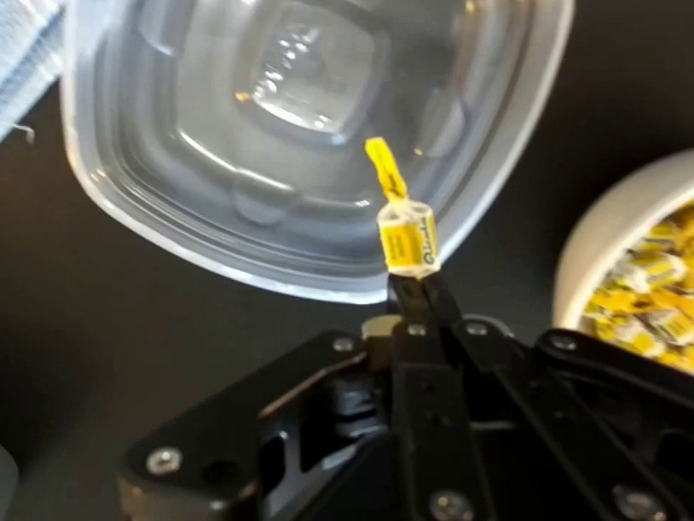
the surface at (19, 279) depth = 28.9 centimetres
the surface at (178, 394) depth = 32.3 centimetres
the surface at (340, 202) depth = 26.6 centimetres
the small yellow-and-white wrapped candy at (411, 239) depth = 16.6 centimetres
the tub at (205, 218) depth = 25.8 centimetres
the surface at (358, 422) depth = 12.5 centimetres
